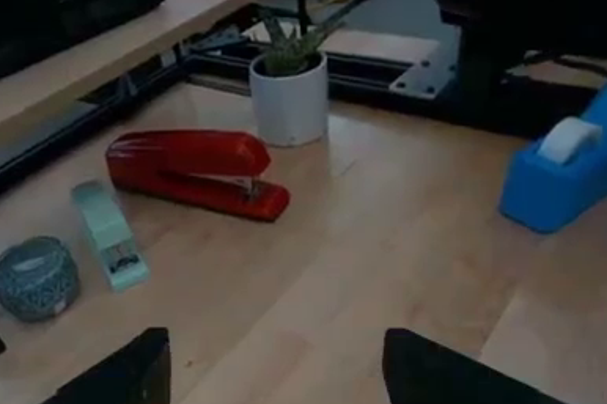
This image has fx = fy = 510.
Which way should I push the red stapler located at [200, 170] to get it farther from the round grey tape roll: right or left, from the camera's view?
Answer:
right
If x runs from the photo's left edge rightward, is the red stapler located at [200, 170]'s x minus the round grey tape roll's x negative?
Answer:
no
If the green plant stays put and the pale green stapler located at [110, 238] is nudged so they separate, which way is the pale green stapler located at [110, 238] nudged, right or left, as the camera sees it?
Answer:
left
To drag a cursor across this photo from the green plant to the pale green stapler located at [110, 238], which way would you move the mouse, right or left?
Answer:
left
